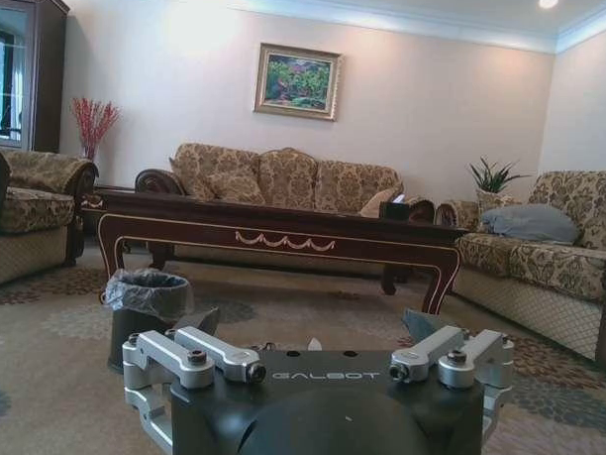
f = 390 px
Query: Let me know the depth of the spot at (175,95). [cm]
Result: 360.4
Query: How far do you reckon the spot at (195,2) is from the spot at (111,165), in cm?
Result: 170.4
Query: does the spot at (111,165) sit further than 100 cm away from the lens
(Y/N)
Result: Y
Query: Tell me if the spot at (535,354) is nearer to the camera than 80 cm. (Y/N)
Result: N
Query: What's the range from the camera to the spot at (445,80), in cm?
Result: 384.2
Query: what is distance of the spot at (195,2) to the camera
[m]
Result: 3.547
